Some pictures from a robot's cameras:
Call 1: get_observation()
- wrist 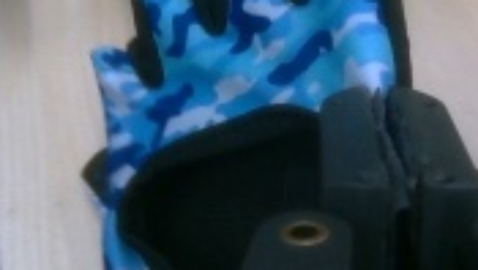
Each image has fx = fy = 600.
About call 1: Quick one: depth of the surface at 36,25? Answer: 10 inches
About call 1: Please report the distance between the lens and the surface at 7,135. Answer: 9 inches
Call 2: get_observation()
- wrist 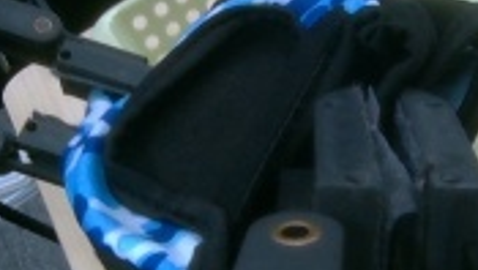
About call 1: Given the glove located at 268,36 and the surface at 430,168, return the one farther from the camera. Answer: the glove located at 268,36
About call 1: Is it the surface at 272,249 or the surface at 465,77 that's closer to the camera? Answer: the surface at 272,249
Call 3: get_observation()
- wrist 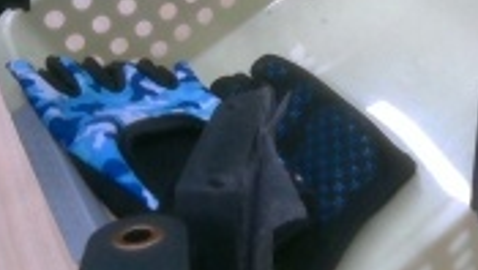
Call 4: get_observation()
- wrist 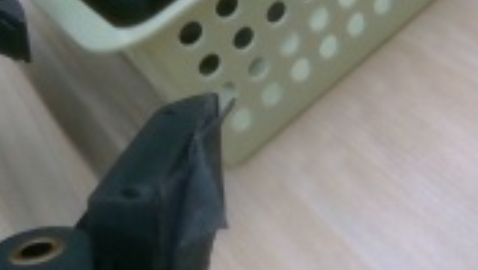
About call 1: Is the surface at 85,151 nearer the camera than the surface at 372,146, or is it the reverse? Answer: the surface at 372,146
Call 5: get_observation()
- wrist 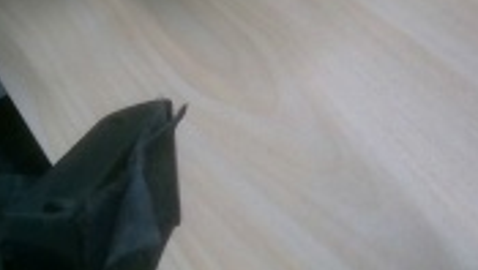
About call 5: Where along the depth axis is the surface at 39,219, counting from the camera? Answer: 3 inches
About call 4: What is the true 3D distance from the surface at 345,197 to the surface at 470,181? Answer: 2 inches
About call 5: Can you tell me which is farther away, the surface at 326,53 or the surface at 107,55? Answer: the surface at 107,55
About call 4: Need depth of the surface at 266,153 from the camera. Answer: 9 inches
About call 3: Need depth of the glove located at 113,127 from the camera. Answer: 9 inches
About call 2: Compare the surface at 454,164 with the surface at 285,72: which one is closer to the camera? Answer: the surface at 454,164
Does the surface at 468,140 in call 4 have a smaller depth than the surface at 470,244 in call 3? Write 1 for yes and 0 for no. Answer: 0
